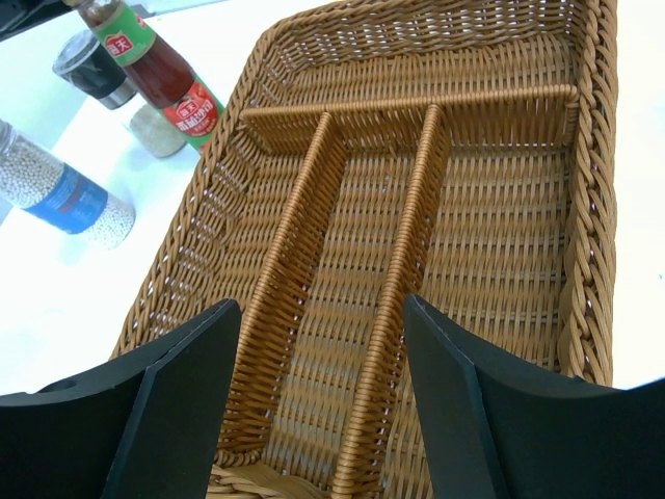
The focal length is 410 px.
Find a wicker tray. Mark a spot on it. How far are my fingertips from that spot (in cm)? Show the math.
Where the fingertips would meet: at (320, 306), depth ≈ 14.9 cm
Wicker tray: at (405, 148), depth ≈ 32.5 cm
Forward = object depth - fingertip depth = 32.5 - 14.9 = 17.6 cm
Right of the fingertips ≈ 6.2 cm
Down from the fingertips ≈ -10.3 cm
Straight-line distance = √(forward² + right² + down²) = √(17.6² + 6.2² + (-10.3)²) = 21.3 cm
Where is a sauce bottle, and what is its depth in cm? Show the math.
Pixel: (156, 68)
Opposite edges: (129, 78), (165, 42)
Size in the image = √((165 - 129)² + (78 - 42)²) = 51 px
Actual size ≈ 4.3 cm
Depth = focal length × actual size / size in the image = 410 × 4.3 / 51 = 34.6 cm
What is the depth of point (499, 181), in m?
0.289
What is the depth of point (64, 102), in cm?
66.6
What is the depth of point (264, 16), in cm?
53.4
